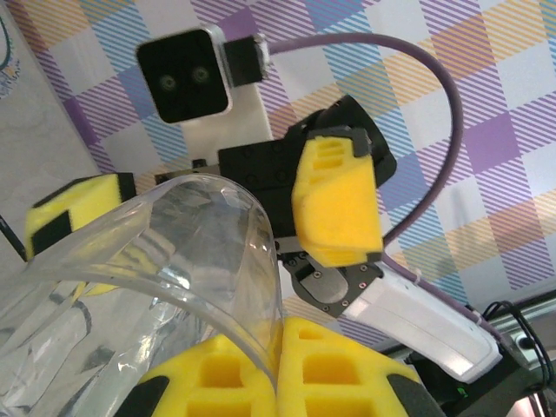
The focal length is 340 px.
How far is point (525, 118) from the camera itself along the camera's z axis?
2.016 ft

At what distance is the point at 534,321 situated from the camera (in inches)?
27.11

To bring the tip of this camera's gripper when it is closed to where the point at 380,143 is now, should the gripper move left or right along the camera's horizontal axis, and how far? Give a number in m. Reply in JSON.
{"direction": "right", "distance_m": 0.075}

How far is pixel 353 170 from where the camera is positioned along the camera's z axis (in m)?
0.112

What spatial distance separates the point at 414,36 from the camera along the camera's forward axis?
58.3 centimetres

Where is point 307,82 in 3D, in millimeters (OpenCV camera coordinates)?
(60, -226, 604)

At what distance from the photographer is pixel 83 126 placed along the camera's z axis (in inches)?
24.64

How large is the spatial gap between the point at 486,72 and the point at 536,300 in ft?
1.543

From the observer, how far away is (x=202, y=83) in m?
0.171

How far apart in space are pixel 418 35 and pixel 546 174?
36.1 cm

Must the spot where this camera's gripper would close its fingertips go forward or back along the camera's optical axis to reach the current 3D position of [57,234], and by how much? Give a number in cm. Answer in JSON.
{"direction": "forward", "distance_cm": 3.6}

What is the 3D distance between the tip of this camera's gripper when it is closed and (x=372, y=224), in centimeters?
4.8

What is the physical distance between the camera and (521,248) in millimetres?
680

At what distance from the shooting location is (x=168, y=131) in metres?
0.628

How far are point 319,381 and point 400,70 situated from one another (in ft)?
2.076

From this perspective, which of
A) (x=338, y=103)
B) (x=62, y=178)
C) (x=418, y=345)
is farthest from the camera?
(x=62, y=178)

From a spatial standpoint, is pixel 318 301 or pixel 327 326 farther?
pixel 327 326

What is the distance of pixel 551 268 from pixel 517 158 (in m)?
0.251

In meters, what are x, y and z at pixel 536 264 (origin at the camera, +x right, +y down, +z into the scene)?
(0.538, 0.112, 0.689)

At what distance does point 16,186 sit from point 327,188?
1.382ft

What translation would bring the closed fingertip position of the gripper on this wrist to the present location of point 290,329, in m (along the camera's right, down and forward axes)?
(0.003, -0.006, -0.010)

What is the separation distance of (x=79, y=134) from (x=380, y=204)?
0.555 m

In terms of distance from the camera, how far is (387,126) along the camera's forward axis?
62.0 centimetres

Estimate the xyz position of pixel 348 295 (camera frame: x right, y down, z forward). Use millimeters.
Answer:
(62, 71, 281)

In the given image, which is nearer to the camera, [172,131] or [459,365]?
[459,365]

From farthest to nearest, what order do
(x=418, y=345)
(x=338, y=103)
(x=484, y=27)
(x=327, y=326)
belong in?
(x=327, y=326) → (x=484, y=27) → (x=418, y=345) → (x=338, y=103)

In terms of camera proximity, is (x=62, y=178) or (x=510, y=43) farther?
(x=510, y=43)
